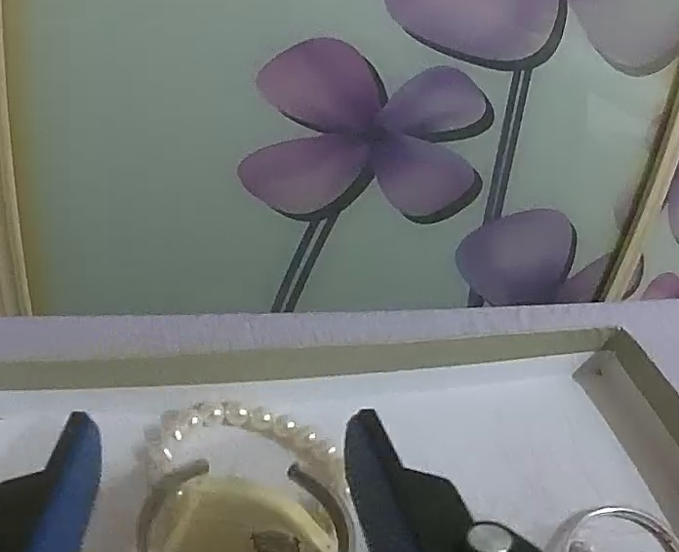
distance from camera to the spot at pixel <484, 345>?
roughly 26.1 centimetres
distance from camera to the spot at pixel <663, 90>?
roughly 68.2 centimetres
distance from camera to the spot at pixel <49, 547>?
roughly 7.4 centimetres
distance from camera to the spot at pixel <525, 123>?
roughly 65.6 centimetres
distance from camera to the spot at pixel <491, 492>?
roughly 21.9 centimetres
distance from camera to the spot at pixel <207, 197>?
roughly 60.5 centimetres
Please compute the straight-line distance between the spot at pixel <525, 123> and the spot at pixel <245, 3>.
roughly 34.4 centimetres
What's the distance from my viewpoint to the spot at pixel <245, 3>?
roughly 50.0 centimetres
